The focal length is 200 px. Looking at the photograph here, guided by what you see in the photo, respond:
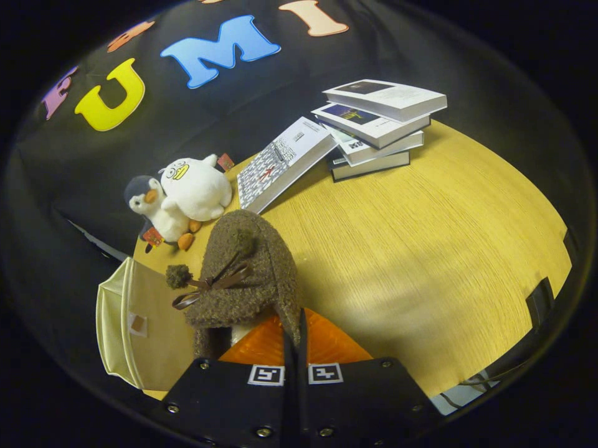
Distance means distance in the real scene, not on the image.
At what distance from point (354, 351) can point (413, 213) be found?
0.285 metres

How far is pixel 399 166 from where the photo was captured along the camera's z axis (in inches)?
14.08

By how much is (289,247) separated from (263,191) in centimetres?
13.9

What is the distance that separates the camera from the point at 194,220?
1.632ft

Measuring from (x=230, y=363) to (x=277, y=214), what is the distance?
1.191 ft

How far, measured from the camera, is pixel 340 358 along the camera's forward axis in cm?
7.8

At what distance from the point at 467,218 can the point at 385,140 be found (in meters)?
0.205

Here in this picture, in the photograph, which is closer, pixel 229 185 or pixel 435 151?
pixel 435 151

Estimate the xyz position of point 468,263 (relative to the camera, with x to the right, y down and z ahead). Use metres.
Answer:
(0.249, 0.063, 0.217)

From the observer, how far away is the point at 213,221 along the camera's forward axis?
0.499 m

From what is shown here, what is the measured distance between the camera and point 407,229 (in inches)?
11.38

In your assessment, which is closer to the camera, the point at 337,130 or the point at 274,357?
the point at 274,357

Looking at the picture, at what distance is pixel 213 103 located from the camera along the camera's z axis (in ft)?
1.821

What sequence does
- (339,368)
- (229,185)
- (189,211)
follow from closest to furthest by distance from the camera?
(339,368), (189,211), (229,185)

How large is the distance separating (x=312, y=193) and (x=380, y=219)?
154 mm

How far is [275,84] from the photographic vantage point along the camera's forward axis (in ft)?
1.848

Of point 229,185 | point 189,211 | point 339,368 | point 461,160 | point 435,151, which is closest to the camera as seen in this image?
point 339,368

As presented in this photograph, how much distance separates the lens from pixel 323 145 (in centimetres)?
36.0

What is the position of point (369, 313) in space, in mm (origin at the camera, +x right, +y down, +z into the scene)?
(99, 142, 248)

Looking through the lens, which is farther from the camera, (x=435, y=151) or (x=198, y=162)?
(x=198, y=162)

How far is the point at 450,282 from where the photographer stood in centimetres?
21.8

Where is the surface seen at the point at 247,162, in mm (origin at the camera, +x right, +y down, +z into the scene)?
(-164, -228, 619)

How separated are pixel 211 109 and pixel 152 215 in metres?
0.471
